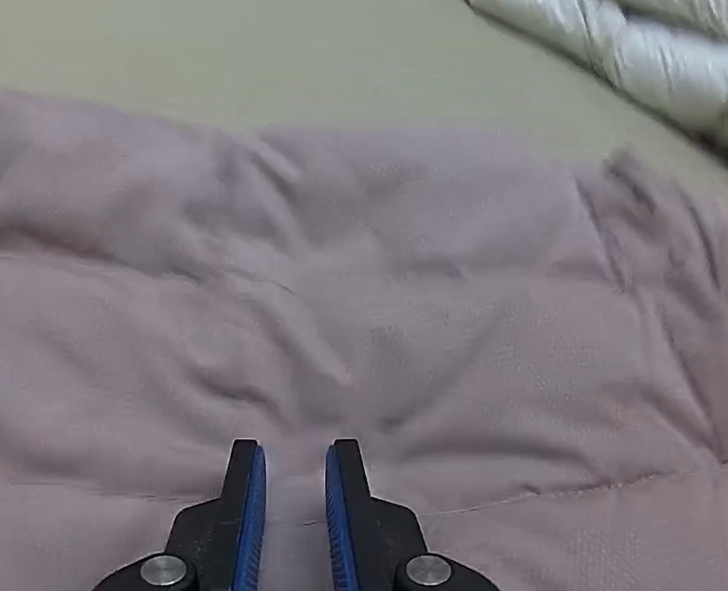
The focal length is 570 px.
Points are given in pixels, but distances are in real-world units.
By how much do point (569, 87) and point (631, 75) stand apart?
0.172 meters

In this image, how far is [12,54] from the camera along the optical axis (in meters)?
0.333

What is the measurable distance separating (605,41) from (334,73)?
19.63 inches

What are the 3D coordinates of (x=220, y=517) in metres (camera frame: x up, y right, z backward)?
(-0.036, -0.023, -0.087)

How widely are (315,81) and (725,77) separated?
57.4 centimetres

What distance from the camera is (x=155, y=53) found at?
1.239 feet

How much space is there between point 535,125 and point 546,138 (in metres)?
0.022

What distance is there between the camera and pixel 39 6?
40.9 centimetres

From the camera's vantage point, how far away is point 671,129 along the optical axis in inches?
25.70

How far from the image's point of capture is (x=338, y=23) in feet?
1.725

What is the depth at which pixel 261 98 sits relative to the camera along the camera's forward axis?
36.6 centimetres

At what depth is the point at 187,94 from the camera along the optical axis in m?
0.345

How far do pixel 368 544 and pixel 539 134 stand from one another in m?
0.446

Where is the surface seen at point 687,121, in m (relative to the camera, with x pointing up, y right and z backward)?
(0.240, 0.452, -0.682)

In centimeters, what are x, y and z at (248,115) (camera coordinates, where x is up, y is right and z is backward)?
(11.3, -7.1, -34.4)

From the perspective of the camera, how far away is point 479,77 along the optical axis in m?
0.528

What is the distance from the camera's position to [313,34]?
0.482 metres

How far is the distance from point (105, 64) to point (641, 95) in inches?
26.56
